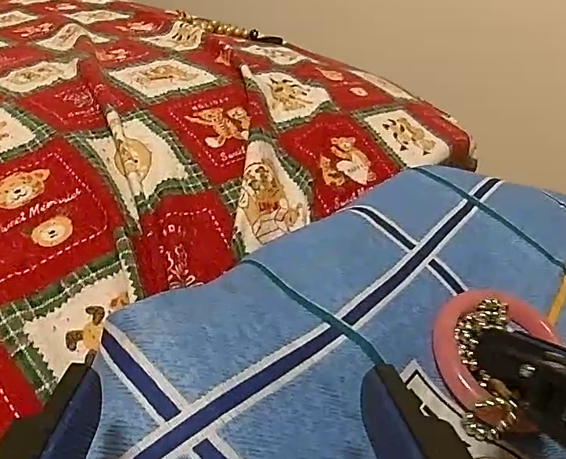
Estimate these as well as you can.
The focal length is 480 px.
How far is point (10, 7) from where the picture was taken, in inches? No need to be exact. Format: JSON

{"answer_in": 24}

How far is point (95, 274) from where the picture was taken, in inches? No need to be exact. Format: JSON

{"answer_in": 8}

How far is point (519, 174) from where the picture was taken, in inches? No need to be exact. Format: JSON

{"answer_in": 51}

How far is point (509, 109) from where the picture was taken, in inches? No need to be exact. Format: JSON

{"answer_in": 48}

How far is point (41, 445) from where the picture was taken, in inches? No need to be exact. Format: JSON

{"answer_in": 3}

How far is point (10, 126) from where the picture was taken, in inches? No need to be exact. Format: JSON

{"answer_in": 11}

